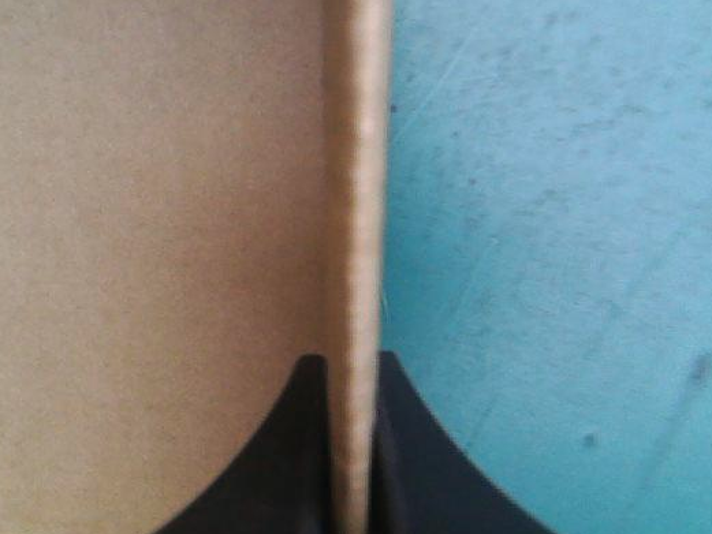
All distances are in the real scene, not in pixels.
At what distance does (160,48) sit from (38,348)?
87 millimetres

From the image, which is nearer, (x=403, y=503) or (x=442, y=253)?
(x=403, y=503)

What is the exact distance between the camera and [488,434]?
21.2 centimetres

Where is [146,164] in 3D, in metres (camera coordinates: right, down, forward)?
(-0.051, -0.025, 0.163)

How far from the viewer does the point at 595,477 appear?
0.699 feet

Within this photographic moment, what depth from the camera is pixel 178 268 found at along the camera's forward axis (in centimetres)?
17.1

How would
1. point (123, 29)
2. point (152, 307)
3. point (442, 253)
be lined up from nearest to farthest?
point (123, 29)
point (152, 307)
point (442, 253)

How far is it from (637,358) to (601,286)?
0.080ft

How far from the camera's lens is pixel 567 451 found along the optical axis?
212 millimetres

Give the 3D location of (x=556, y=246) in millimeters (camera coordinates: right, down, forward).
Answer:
(58, -6, 198)

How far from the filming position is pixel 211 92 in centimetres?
15.7

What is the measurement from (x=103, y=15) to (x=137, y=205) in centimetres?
4.5

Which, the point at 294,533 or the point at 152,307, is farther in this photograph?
the point at 152,307

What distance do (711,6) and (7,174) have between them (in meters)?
0.189

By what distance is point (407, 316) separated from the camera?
0.204m

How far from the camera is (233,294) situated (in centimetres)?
17.2

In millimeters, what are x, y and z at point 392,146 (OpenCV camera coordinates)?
(11, -35, 193)

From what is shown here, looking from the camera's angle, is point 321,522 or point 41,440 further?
point 41,440

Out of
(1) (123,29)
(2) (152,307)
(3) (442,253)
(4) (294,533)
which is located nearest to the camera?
(4) (294,533)

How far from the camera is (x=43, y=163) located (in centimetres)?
16.5

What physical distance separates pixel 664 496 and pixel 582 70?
130mm

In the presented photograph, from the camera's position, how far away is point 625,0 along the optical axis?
0.597ft
